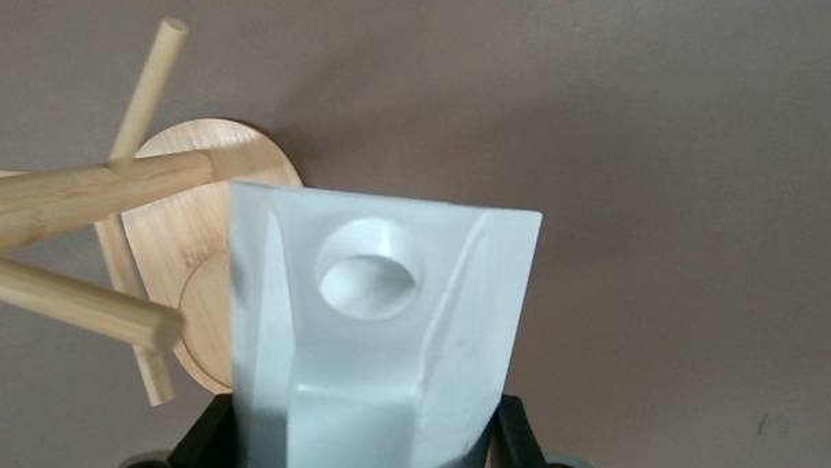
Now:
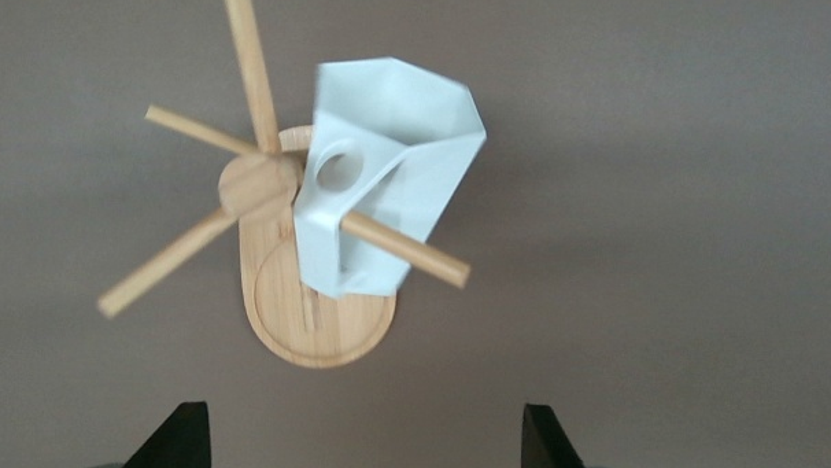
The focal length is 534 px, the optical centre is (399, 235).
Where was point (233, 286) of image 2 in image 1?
hidden
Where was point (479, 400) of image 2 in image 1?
hidden
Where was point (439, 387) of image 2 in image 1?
hidden
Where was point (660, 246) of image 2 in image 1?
[664, 146]
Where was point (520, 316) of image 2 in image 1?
hidden
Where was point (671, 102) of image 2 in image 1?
out of view
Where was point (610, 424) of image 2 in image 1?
[660, 380]
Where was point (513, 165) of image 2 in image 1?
[444, 98]
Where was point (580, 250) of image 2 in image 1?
[561, 180]
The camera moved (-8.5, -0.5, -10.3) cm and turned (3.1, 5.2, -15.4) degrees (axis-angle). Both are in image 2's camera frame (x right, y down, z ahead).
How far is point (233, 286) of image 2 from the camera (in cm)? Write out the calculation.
Match in image 1: hidden, so can't triangulate
Depth by eye: about 48.4 cm
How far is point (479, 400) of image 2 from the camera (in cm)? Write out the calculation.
Match in image 1: hidden, so can't triangulate
Depth by eye: about 52.4 cm
